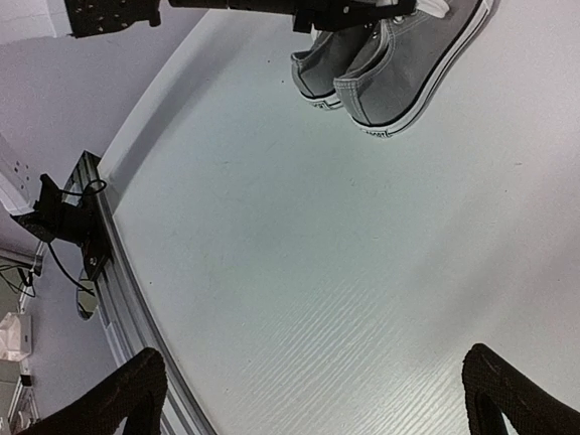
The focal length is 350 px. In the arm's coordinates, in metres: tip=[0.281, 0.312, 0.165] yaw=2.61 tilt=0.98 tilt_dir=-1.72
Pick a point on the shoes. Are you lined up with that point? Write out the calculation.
Shoes: at (403, 62)
Where the gripper would land if lowered vertically: (429, 345)
Gap right in the picture ~ 0.018 m (measured in the arm's xy plane; from this camera angle, the point appears left of the landing spot)
Gap up in the picture ~ 0.217 m
Picture right, in the arm's axes = (cos(yaw), sin(yaw)) = (cos(2.61), sin(2.61)) = (-0.862, 0.507)
Picture up, in the arm's axes = (-sin(yaw), cos(yaw)) = (-0.507, -0.862)
Move = gap right * picture right + gap up * picture up = 0.018 * (-0.862, 0.507) + 0.217 * (-0.507, -0.862) = (-0.126, -0.178) m
Target = tip + move = (0.281, 0.312) + (-0.126, -0.178) = (0.155, 0.134) m
Distance to move = sqrt((-0.126)**2 + (-0.178)**2) = 0.218 m
Lined up (within 0.02 m)? 0.218 >= 0.02, so no
